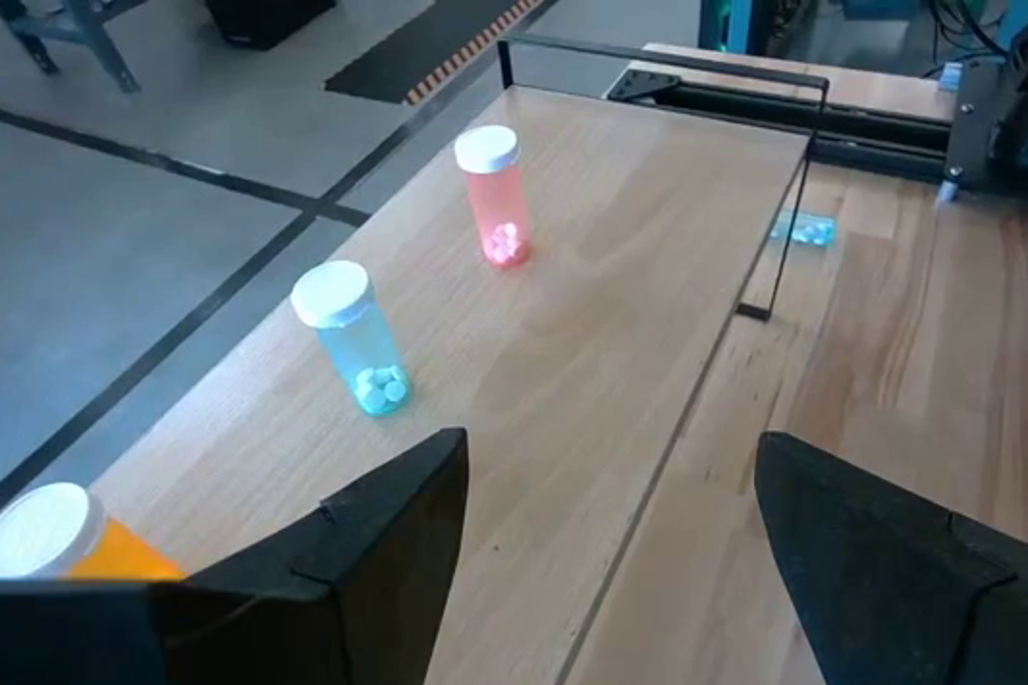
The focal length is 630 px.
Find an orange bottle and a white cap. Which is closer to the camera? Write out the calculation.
Orange bottle: at (54, 539), depth: about 15.9 cm
White cap: at (488, 145), depth: about 26.2 cm
Comparison: 15.9 < 26.2
Closer to the camera: orange bottle
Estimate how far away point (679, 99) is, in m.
0.649
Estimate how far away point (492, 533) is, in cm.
21.3
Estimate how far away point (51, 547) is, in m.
0.158
